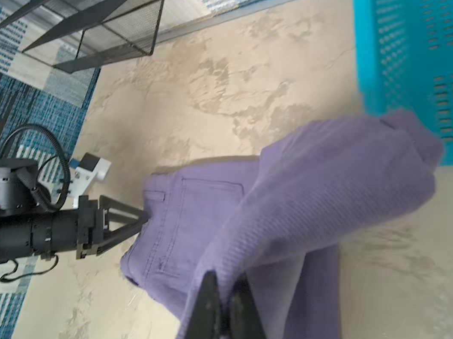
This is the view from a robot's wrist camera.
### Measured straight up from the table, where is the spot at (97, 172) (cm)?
9.0

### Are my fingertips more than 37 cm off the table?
no

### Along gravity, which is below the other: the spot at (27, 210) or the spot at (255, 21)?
spot at (255, 21)

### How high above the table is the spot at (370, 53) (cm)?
10.6

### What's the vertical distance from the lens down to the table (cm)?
34.4

